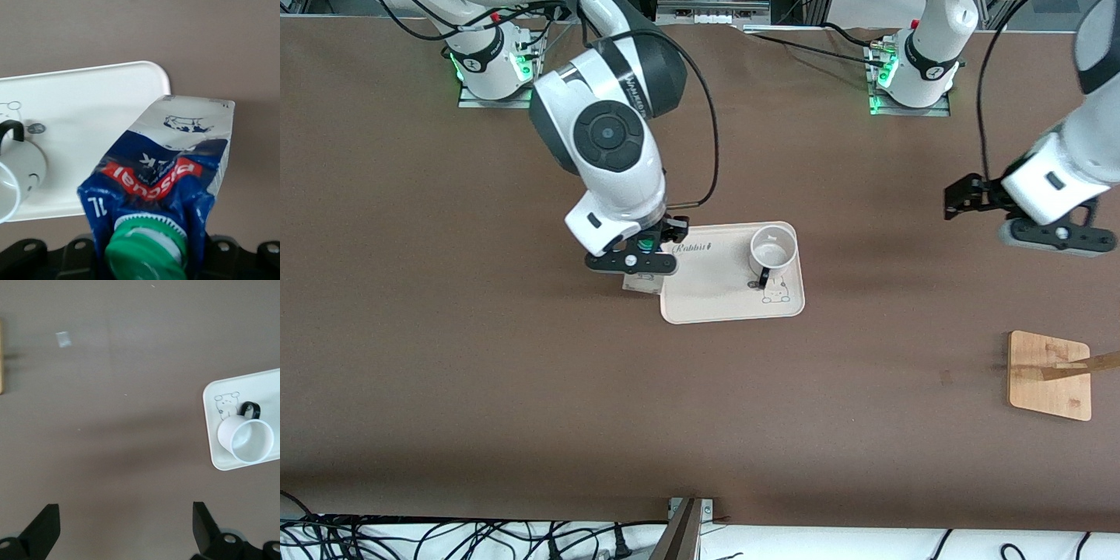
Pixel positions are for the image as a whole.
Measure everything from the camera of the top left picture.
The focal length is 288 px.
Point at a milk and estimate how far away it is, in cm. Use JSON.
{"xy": [163, 162], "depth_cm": 12.9}
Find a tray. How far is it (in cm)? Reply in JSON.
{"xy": [89, 100], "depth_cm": 40.8}
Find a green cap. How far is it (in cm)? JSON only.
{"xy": [148, 259], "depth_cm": 9.2}
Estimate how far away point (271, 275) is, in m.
0.097
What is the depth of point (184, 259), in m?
0.097
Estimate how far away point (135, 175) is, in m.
0.118
